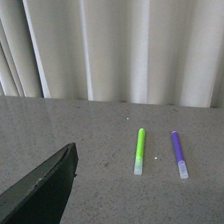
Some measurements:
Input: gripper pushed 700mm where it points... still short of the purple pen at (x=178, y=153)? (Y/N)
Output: N
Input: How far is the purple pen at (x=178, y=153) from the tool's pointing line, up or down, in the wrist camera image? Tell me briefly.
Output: Should be 262mm down.
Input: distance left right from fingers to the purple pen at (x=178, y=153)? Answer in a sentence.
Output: That's 65mm right.
